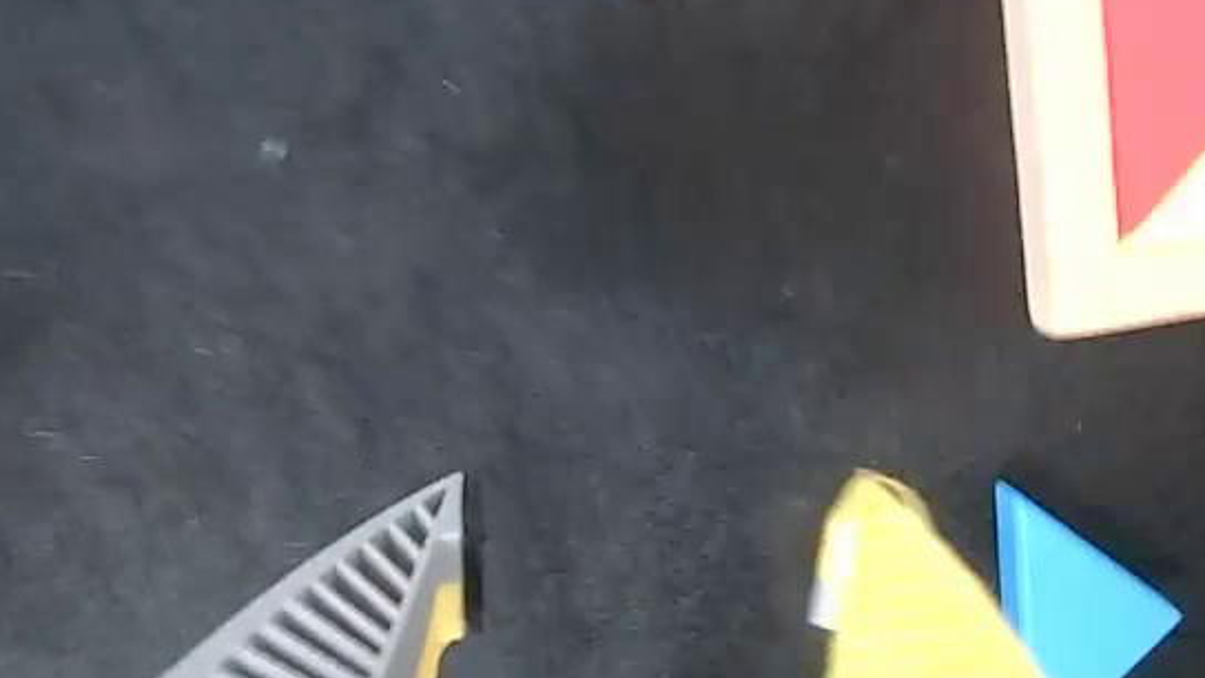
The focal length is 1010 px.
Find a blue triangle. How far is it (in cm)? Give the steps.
Pixel: (1077, 597)
Edges: (997, 528), (1133, 671)
Size in pixels = √((1133 − 997)² + (671 − 528)²) = 197 px
Real size ≈ 3.1 cm
Depth = focal length × real size ÷ size in pixels = 1010 × 3.1 ÷ 197 = 15.9 cm
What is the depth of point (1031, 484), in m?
0.160
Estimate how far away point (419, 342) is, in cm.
16.3
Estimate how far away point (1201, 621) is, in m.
0.165
